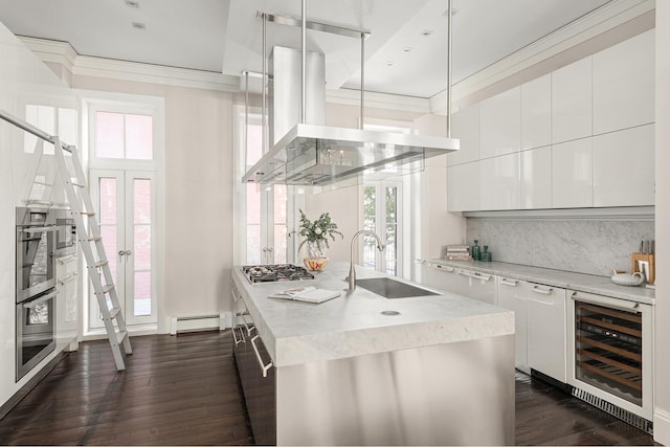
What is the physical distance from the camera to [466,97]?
15.6 feet

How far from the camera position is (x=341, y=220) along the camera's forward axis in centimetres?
493

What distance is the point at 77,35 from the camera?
353cm

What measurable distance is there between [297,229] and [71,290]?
236cm

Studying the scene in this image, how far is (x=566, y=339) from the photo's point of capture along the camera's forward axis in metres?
2.82

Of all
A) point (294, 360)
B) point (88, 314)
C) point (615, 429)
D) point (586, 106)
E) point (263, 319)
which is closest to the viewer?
point (294, 360)

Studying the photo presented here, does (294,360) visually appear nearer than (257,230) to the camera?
Yes

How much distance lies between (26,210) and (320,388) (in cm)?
252

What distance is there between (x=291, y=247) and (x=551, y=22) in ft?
11.2

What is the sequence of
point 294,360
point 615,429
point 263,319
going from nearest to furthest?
point 294,360 < point 263,319 < point 615,429

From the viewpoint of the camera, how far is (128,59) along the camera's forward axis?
4043 mm

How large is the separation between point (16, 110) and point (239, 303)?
1980 mm

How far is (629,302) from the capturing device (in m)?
2.42

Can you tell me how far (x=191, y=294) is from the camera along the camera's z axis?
4363mm

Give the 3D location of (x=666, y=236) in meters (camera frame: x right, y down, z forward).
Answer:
(1.90, 0.07, 2.21)

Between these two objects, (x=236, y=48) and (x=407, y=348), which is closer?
(x=407, y=348)

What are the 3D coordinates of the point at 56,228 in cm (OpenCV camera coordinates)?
(-229, 4, 316)

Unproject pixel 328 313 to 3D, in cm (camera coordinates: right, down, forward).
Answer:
(-3, 44, 189)

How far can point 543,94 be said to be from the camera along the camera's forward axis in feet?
11.0

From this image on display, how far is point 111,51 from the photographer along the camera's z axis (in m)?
3.87

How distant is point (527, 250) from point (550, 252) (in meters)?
0.28

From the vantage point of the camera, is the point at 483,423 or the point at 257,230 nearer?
the point at 483,423

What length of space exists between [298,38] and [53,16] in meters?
2.10
